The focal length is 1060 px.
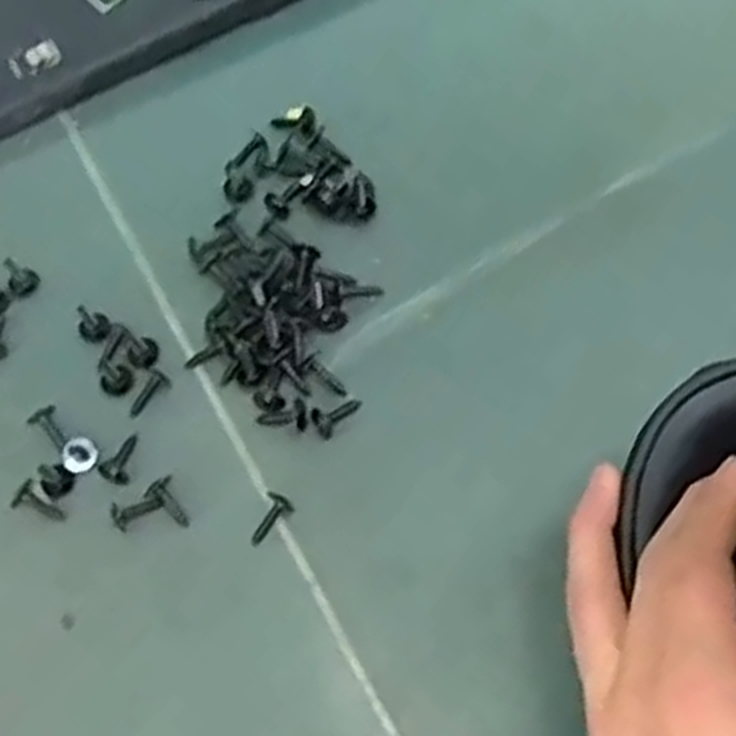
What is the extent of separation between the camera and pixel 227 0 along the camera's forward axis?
0.494m

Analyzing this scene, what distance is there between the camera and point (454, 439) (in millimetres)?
428

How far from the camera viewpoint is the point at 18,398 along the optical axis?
0.436m

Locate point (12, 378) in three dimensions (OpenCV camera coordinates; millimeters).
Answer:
(-147, 4, 440)

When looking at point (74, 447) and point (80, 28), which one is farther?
point (80, 28)

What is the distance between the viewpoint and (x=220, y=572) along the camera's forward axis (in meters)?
0.405

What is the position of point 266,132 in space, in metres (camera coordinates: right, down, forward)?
(-0.046, -0.107, 0.483)

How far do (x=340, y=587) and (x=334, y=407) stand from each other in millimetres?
72

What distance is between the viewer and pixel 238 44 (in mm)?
495

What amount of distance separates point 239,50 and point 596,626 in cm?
31.1

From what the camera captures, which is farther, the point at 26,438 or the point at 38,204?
the point at 38,204

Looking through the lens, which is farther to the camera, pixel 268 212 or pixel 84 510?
pixel 268 212

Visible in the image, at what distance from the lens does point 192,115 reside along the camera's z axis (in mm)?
483

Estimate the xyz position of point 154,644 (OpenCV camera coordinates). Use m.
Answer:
(-0.080, 0.104, 0.396)

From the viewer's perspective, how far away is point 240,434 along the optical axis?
0.425m

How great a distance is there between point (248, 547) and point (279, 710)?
6.2 centimetres

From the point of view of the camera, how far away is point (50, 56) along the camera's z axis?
0.483 meters

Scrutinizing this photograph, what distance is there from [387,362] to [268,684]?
0.136 metres

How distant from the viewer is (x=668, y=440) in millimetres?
347

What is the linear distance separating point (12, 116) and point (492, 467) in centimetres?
26.5

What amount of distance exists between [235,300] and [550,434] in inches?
5.57
